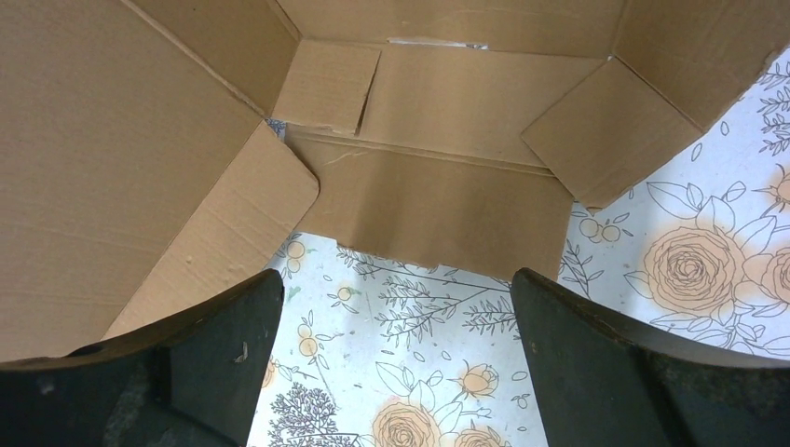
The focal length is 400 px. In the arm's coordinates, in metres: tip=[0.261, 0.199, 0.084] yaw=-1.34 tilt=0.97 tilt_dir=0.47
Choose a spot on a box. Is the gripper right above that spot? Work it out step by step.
Box: at (478, 111)
Going straight down, the gripper lands at: (444, 268)
Gap right in the image ≈ 0.020 m
Gap up in the image ≈ 0.087 m
Image right, in the arm's axes = (cos(yaw), sin(yaw)) = (cos(-1.34), sin(-1.34)) = (0.229, -0.973)
Image up, in the arm's axes = (-sin(yaw), cos(yaw)) = (0.973, 0.229)
Move = gap right × image right + gap up × image up = 0.020 × (0.229, -0.973) + 0.087 × (0.973, 0.229) = (0.089, 0.000) m
Goal = tip + move = (0.261, 0.199) + (0.089, 0.000) = (0.350, 0.199) m
Length of the move = √(0.089² + 0.000²) = 0.089 m
Lined up (within 0.02 m)? 0.089 ≥ 0.02, so no
